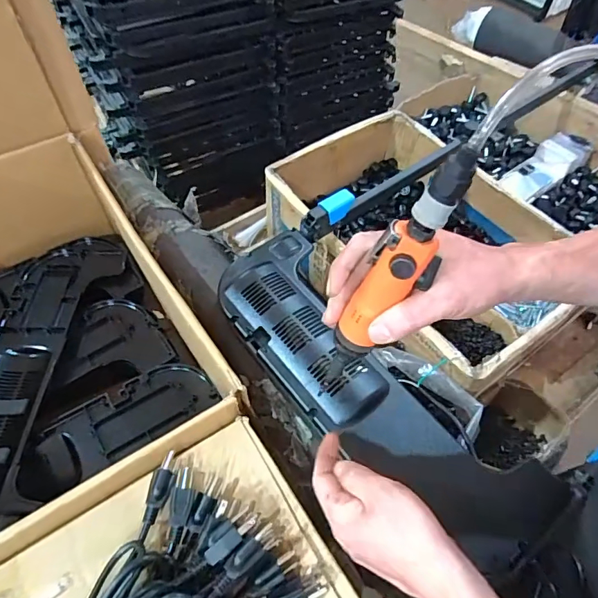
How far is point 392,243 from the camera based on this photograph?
33.7cm

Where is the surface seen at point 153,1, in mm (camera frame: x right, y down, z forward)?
(-391, -802, 1216)

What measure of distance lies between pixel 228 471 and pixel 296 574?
11.9 cm

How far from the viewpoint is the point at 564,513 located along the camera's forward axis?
480mm

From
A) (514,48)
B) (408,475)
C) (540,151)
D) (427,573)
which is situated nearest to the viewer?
(427,573)

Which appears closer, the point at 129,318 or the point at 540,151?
the point at 129,318

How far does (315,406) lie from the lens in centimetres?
52.5

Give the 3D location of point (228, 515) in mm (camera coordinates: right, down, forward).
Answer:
(-70, 215, 447)

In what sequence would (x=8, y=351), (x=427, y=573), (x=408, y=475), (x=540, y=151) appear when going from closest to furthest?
(x=427, y=573), (x=408, y=475), (x=8, y=351), (x=540, y=151)

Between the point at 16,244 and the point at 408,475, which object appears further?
the point at 16,244

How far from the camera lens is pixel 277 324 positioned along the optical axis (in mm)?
574

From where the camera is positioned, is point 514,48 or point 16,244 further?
point 514,48

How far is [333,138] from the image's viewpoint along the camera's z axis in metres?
0.868

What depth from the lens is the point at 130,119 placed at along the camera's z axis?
138.2 centimetres

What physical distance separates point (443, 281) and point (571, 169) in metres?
0.811

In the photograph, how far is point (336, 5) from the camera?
1461mm

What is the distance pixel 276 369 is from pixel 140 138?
1.117 metres

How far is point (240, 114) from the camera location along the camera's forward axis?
61.20 inches

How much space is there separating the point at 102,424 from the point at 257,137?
125.8 centimetres

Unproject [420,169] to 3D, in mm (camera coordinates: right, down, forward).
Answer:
(204, -217, 757)

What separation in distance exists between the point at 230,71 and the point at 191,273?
1.039 meters

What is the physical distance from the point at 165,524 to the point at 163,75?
1305 millimetres

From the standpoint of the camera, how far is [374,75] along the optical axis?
1721 millimetres
